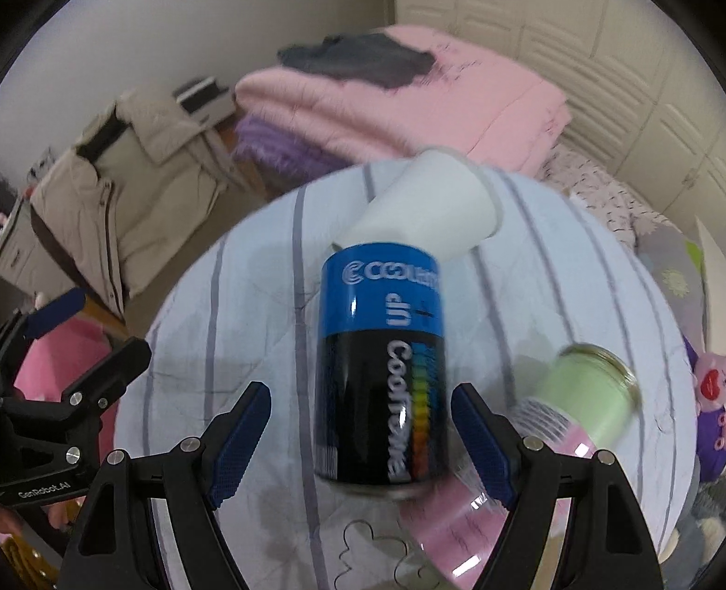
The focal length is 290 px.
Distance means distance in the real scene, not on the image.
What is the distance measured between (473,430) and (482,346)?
0.066 metres

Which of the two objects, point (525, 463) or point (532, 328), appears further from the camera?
point (532, 328)

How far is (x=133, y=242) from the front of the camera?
0.439 metres

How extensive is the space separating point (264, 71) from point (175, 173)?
0.380 m

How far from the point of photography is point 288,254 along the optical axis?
185 mm

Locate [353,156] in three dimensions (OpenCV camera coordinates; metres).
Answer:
(-0.018, -0.264, 0.495)

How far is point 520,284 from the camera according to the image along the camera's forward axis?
0.501 ft

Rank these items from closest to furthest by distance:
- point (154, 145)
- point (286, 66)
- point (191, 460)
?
point (191, 460) → point (154, 145) → point (286, 66)

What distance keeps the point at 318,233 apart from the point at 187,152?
524 mm

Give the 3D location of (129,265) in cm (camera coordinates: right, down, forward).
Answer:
(-47.2, -6.5, 42.8)

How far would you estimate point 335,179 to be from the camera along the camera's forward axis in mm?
212

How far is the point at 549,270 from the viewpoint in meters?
0.152

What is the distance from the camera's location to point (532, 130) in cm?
49.5

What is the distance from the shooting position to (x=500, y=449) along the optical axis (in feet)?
0.214

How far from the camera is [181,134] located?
0.439m

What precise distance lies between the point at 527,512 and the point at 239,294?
0.190 meters

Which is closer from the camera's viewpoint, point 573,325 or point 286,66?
point 573,325

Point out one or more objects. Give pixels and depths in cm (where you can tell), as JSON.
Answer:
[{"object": "plush toy", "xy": [712, 390]}, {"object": "white mug", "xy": [424, 213]}, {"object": "light blue striped quilt", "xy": [253, 320], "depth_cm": 17.0}]
